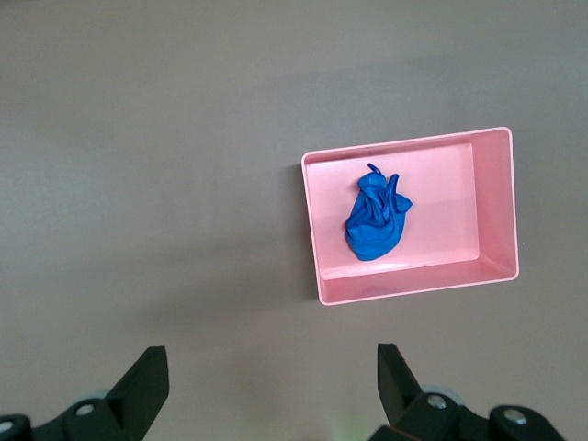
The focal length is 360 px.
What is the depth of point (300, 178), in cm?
62.8
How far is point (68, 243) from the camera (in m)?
0.64
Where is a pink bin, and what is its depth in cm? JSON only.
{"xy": [457, 243], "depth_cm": 64.7}
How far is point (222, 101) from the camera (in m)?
0.61
